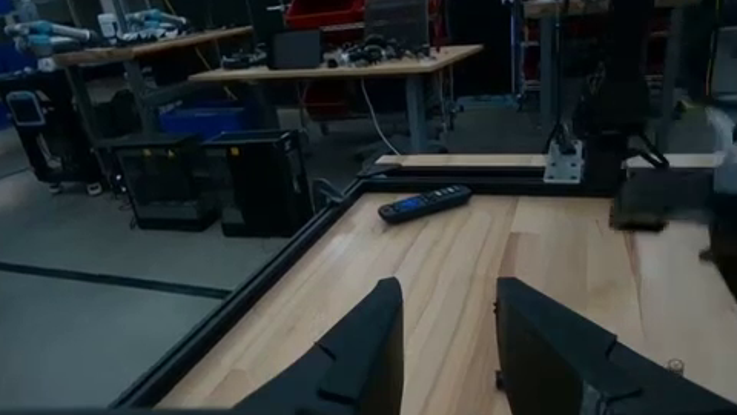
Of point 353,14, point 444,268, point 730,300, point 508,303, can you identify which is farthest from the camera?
point 353,14

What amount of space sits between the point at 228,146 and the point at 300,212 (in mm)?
493

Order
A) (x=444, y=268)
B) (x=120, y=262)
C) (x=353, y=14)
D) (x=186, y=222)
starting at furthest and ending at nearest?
(x=353, y=14) → (x=186, y=222) → (x=120, y=262) → (x=444, y=268)

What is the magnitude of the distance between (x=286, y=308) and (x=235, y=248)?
217.6cm

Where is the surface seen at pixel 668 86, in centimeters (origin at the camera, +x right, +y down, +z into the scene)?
(168.0, -67.5, 268.6)

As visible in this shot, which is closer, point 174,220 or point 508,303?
point 508,303

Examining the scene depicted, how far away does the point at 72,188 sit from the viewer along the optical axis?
395.4 centimetres

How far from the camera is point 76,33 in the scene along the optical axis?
3534mm

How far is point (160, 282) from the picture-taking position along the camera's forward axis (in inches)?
94.33

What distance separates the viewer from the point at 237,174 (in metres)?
2.614

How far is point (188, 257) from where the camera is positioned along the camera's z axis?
2.584 metres

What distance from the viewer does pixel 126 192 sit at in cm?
303.1

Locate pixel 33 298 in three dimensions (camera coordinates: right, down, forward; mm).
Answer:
(-1585, 434, 2416)

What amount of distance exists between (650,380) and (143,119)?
370.3 centimetres

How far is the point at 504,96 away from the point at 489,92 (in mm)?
120

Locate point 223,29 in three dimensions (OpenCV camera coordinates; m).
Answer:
(-1.015, -1.245, 3.565)

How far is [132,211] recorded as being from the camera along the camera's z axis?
3.326 metres

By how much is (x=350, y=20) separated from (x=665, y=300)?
336.2cm

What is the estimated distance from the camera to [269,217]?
266.8 centimetres

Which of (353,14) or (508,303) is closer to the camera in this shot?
(508,303)

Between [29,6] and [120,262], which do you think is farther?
[29,6]

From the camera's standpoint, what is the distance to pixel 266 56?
313.1 cm

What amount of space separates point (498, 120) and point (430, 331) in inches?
141.25
